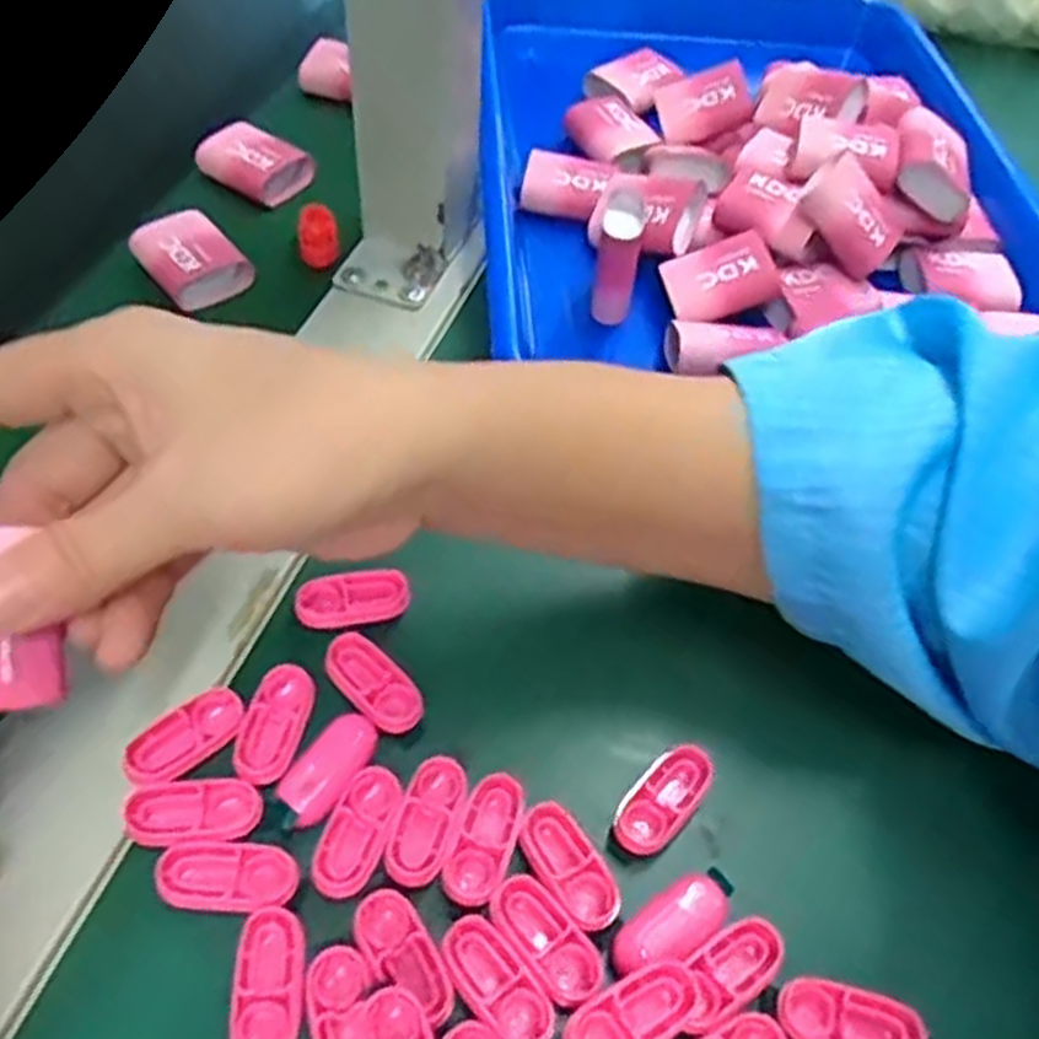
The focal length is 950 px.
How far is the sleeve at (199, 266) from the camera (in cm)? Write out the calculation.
Opposite edges: (156, 218), (228, 300)
True size ≈ 4.5 cm
Size in pixels = √((228 − 156)² + (300 − 218)²) = 109 px
Depth = focal length × true size ÷ size in pixels = 950 × 4.5 ÷ 109 = 39.2 cm
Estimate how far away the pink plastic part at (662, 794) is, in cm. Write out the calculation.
Opposite edges: (705, 750), (620, 851)
True size ≈ 3.6 cm
Size in pixels = √((705 − 620)² + (851 − 750)²) = 132 px
Depth = focal length × true size ÷ size in pixels = 950 × 3.6 ÷ 132 = 25.9 cm
